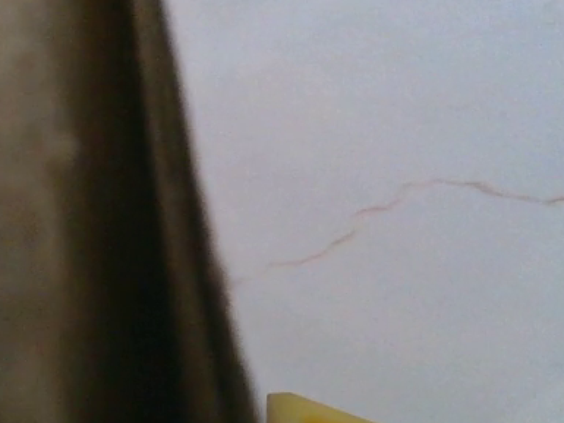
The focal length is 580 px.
Q: From the camera, how far is the point at <539, 72> (centimeters)? Format: JSON
A: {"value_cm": 23.8}
Q: closest to cam between the point at <327, 51> and the point at <330, 223>? Format: JSON
A: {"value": "point at <330, 223>"}
Q: How much distance separates the camera from the point at <391, 268> (centimeters)? Format: JSON
A: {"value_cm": 19.4}
Q: How far is the point at <478, 293> from me, looking through this camera (centimeters)? Format: JSON
A: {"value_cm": 19.0}
Q: How far does the camera sit from the point at <194, 151> (centimeters)? Format: JSON
A: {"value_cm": 21.7}
